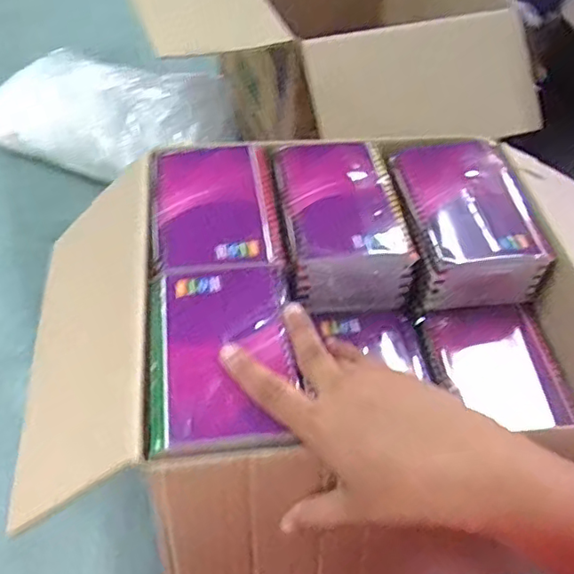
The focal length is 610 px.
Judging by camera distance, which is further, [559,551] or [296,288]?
[296,288]

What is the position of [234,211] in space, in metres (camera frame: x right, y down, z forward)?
(-0.040, -0.057, 0.465)

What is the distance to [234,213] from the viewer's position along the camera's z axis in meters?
0.46

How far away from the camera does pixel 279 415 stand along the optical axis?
34.4 cm

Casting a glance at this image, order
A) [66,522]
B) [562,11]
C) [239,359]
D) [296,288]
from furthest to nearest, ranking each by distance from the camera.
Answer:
1. [562,11]
2. [66,522]
3. [296,288]
4. [239,359]

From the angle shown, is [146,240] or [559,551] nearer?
[559,551]

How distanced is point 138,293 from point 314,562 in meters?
0.21

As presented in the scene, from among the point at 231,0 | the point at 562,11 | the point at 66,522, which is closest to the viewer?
the point at 66,522

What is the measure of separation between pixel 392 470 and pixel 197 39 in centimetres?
54.9

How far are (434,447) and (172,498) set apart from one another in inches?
5.96

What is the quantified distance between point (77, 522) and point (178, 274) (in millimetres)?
298

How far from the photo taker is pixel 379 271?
45.8cm

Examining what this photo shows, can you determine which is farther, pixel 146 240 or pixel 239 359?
pixel 146 240

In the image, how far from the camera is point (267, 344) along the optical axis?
1.297 feet

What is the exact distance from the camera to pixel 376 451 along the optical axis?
31.4 cm

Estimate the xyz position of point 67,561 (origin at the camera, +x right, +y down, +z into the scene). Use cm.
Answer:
(-20.2, 25.3, 56.1)

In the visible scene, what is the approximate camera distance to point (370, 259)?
448 mm

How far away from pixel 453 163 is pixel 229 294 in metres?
0.23

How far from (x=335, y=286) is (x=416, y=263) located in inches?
2.47

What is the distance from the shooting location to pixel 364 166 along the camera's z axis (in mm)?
480

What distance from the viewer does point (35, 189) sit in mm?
862

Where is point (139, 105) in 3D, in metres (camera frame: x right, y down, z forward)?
(-0.190, -0.233, 0.780)

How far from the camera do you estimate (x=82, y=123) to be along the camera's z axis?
0.82m
